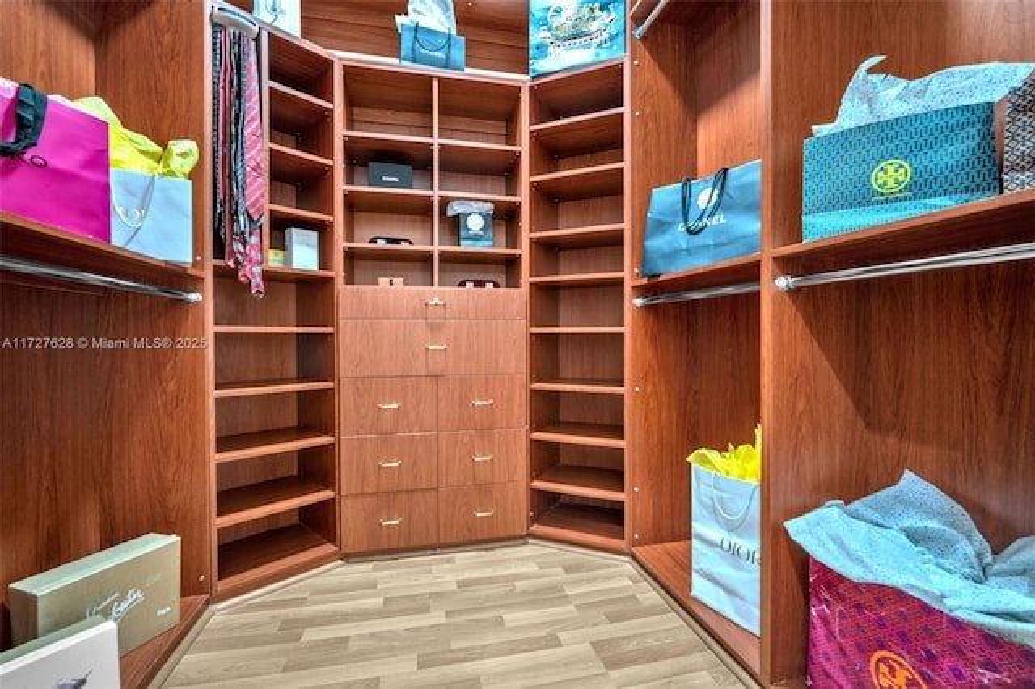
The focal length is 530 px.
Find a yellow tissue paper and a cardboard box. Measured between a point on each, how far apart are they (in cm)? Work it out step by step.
Yellow tissue paper: at (141, 146), depth ~ 128.8 cm
Cardboard box: at (104, 592), depth ~ 118.1 cm
Difference in the image plane ~ 102.7 cm
Depth difference = 128.8 - 118.1 = 10.7 cm
Distance = sqrt(difference in the image plane**2 + depth difference**2) = sqrt(102.7**2 + 10.7**2) = 103.3 cm
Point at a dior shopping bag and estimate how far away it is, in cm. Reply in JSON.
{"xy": [726, 545], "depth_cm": 134.5}
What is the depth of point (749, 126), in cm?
156.1
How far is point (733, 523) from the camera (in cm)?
132.9
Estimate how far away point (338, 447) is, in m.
1.709
